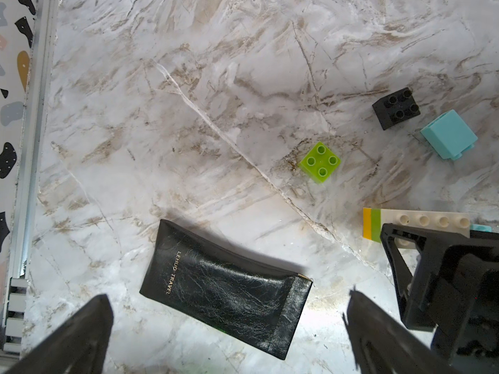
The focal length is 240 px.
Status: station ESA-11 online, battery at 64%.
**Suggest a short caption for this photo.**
Black pouch and toy bricks on marble

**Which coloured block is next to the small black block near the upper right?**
The light blue one

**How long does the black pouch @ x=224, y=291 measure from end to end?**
0.171 m

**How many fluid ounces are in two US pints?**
32 fluid ounces

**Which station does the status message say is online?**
Station ESA-11 is online.

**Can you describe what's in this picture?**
A black case and several colourful toy bricks lie on a veined, marble-look surface, with dark gripper parts showing along the bottom edge.

